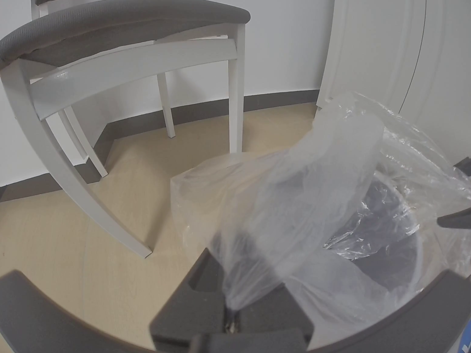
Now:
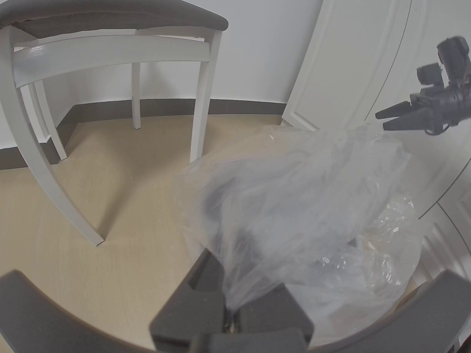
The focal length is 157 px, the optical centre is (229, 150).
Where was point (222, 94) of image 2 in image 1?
[255, 90]
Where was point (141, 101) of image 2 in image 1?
[173, 110]
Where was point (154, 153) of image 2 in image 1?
[192, 159]
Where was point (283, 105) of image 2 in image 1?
[316, 91]
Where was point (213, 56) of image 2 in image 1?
[240, 52]
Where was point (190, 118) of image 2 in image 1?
[225, 119]
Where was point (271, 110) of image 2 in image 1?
[305, 98]
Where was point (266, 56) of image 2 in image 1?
[290, 43]
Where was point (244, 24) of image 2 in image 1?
[261, 14]
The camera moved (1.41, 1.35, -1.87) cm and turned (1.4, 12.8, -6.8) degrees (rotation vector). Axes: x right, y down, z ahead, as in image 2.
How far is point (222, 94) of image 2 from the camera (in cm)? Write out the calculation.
In image 1: (255, 90)
Lens distortion: small
Corrected for the turn = (255, 90) rotated by (-1.4, -12.8, 6.8) degrees = (226, 97)
Disparity in x = 226 − 222 = 4 px, too small to triangulate
Depth ≈ 84.9 cm
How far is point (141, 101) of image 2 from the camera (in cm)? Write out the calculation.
In image 1: (173, 110)
Lens distortion: too large to triangulate
Depth ≈ 66.9 cm
